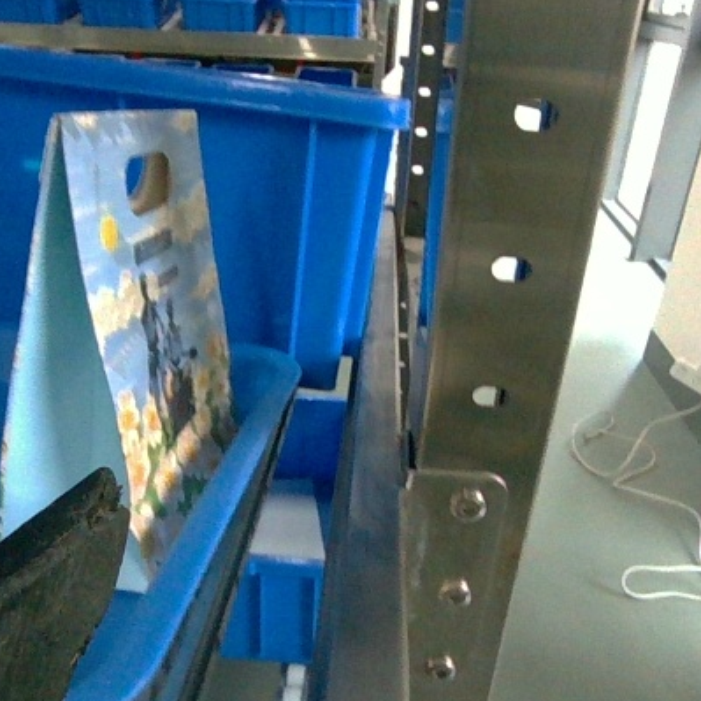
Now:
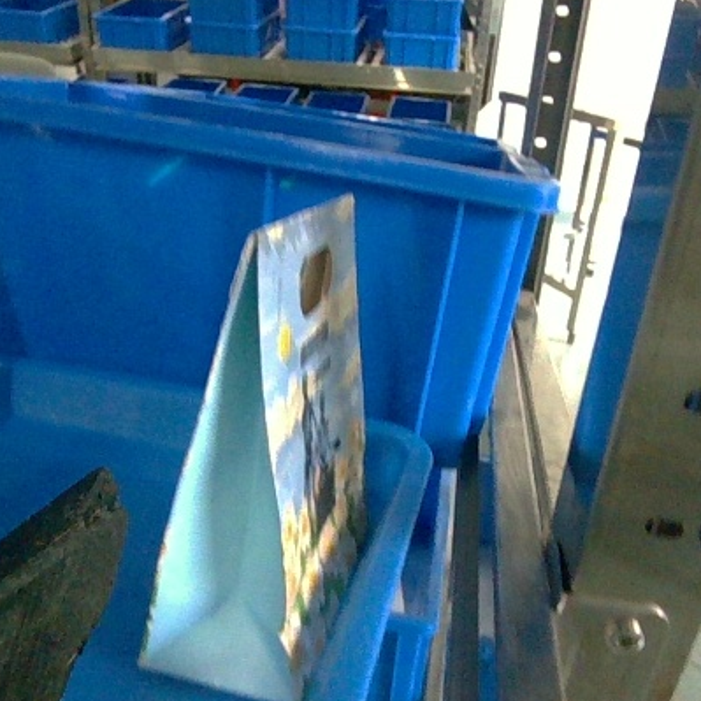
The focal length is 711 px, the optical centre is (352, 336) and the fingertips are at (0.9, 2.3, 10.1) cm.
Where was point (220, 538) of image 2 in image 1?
[66, 437]
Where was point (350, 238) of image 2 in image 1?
[194, 152]
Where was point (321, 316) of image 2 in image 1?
[160, 221]
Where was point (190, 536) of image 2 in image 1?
[31, 433]
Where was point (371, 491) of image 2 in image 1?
[240, 409]
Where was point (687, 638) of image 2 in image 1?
[525, 504]
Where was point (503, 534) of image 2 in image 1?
[362, 432]
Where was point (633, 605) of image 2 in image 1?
[472, 475]
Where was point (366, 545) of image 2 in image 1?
[227, 447]
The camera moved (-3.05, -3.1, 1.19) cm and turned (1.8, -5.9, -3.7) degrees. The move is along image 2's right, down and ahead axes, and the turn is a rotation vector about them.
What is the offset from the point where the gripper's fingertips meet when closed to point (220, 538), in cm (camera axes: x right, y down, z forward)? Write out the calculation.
In image 1: (66, 437)
Lens distortion: small
Corrected for the turn = (66, 437) rotated by (-1.8, 5.9, 3.7) degrees = (141, 440)
Parallax in y = 440 - 538 = -98 px
Pixels from centre = 440 - 336 = 104 px
Depth = (focal length · move down - pixels from centre · move ahead) / parallax = (711 · (-3.1) - 104 · 1.19) / (-98) = (-2204.1 - 123.76) / (-98) = -2327.86 / (-98) = 23.8 cm
Right of the camera = (x - centre x) · depth / focal length = (220 - 352) · 23.8 / 711 = -4.4 cm
Down from the camera = (y - centre y) · depth / focal length = (538 - 336) · 23.8 / 711 = 6.8 cm
From the fingertips = (right, down, depth) - fingertips = (-4.4, 6.8, 23.8) - (0.9, 2.3, 10.1) = (-5.3, 4.5, 13.7) cm
If I closed now, would that point be between the fingertips? no
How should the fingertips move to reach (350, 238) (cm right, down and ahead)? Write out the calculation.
In image 1: (194, 152)
Lens distortion: small
Corrected for the turn = (194, 152) rotated by (-1.8, 5.9, 3.7) degrees = (281, 171)
Parallax in x = 281 - 350 = -69 px
Pixels from centre = 281 - 352 = -71 px
Depth = (focal length · move right - pixels from centre · move ahead) / parallax = (711 · (-3.05) - (-71) · 1.19) / (-69) = (-2168.55 - (-84.49)) / (-69) = -2084.06 / (-69) = 30.2 cm
Right of the camera = (x - centre x) · depth / focal length = (350 - 352) · 30.2 / 711 = -0.1 cm
Down from the camera = (y - centre y) · depth / focal length = (238 - 336) · 30.2 / 711 = -4.2 cm
From the fingertips = (right, down, depth) - fingertips = (-0.1, -4.2, 30.2) - (0.9, 2.3, 10.1) = (-1.0, -6.5, 20.1) cm
If I closed now, would that point be between the fingertips? no
